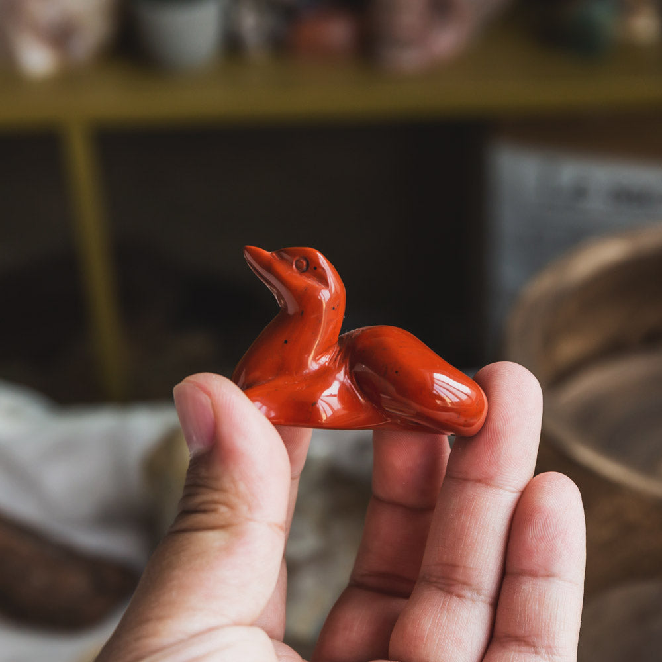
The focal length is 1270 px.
What would a ruler say the red jasper figurine near (345, 361) is, lengthwise (mm)?
Answer: 57 mm
Along the viewing direction, how far away is the red jasper figurine near (345, 361) (mm)?
Answer: 254 mm
